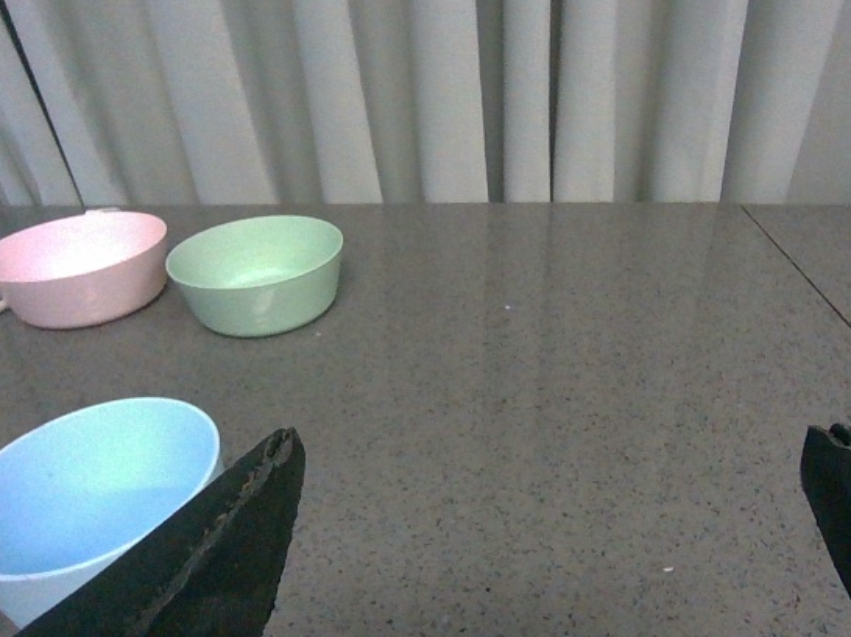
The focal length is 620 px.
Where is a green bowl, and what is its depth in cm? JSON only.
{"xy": [220, 274], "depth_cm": 46.2}
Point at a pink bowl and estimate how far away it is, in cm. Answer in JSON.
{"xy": [74, 279], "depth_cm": 39.7}
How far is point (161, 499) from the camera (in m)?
0.24
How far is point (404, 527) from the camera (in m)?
0.28
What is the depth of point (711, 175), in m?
0.62
